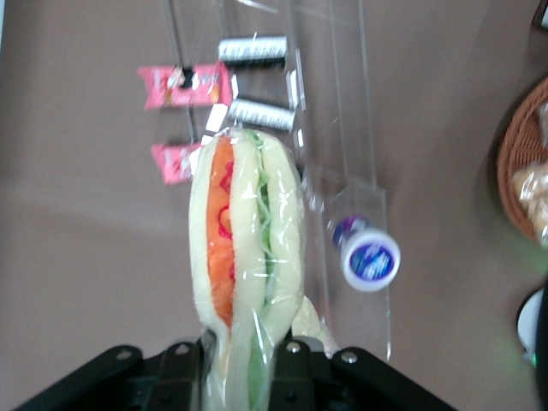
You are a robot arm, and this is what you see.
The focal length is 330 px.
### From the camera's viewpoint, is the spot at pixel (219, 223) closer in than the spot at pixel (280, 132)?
Yes

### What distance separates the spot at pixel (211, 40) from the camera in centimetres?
48.4

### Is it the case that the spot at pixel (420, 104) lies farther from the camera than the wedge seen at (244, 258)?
Yes

